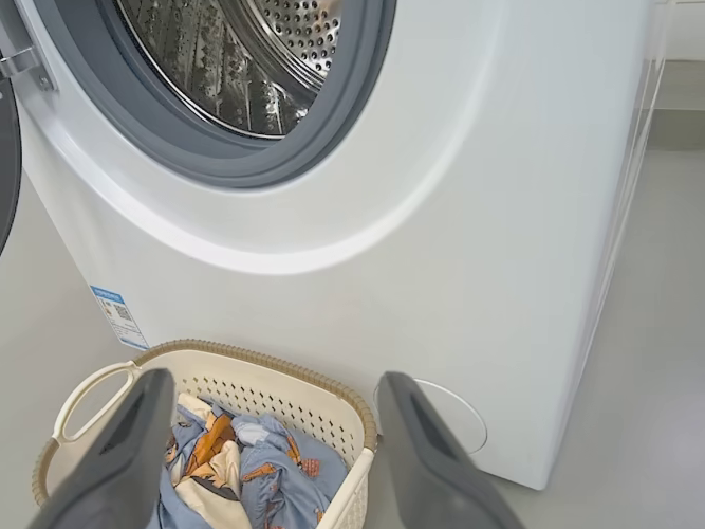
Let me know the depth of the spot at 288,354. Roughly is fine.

20 inches

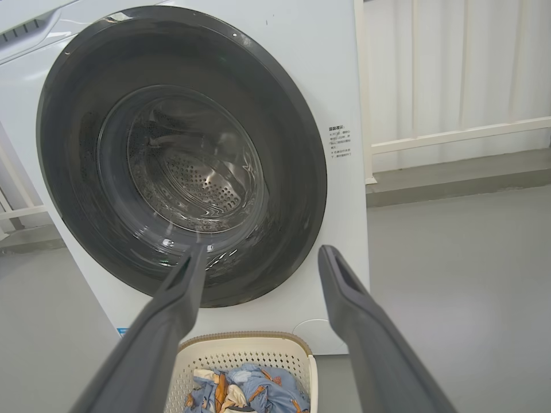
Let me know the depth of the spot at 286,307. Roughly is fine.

21 inches

